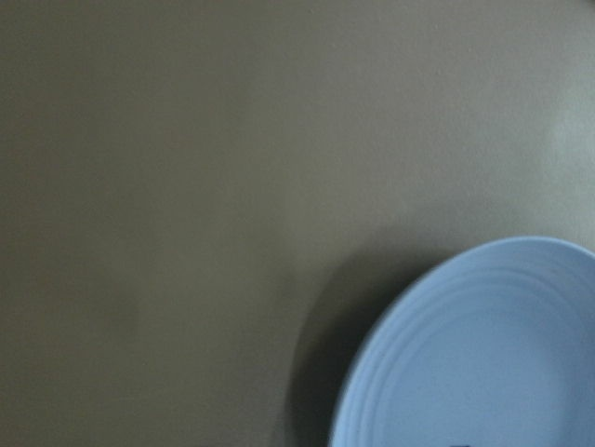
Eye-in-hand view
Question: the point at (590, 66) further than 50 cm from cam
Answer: no

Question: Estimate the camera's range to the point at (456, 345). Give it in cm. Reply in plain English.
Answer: In camera coordinates, the point at (456, 345) has a depth of 25.7 cm.

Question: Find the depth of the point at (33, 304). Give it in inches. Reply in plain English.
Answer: The depth of the point at (33, 304) is 7.4 in.

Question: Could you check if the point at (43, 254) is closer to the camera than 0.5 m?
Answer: yes

